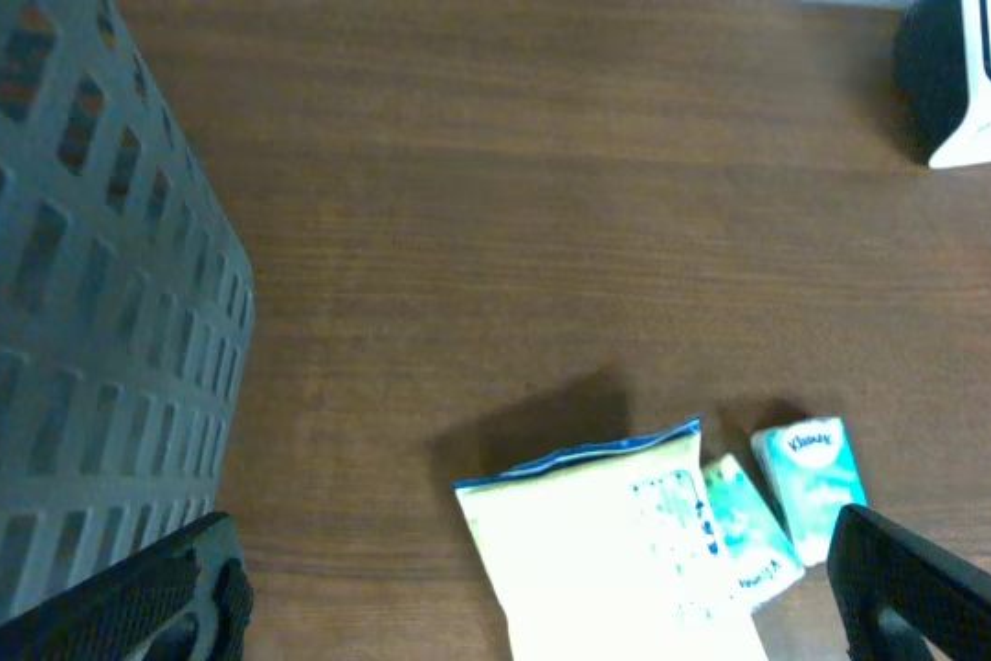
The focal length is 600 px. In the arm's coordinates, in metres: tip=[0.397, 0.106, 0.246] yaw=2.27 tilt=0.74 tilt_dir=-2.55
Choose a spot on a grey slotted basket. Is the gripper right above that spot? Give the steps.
Grey slotted basket: pixel (103, 314)
Spot straight below the gripper: (496, 517)
Error right in the image: about -0.130 m
Error up in the image: about 0.063 m
Image right, in the arm's axes = (cos(yaw), sin(yaw)) = (cos(2.27), sin(2.27)) = (-0.644, 0.765)
Image up, in the arm's axes = (-sin(yaw), cos(yaw)) = (-0.765, -0.644)
Move = error right * image right + error up * image up = -0.130 * (-0.644, 0.765) + 0.063 * (-0.765, -0.644) = (0.036, -0.140) m
New position = tip + move = (0.397, 0.106) + (0.036, -0.140) = (0.433, -0.034) m
Distance to move = sqrt(0.036^2 + (-0.140)^2) = 0.145 m
Lined up (within 0.02 m)? 0.145 >= 0.02, so no
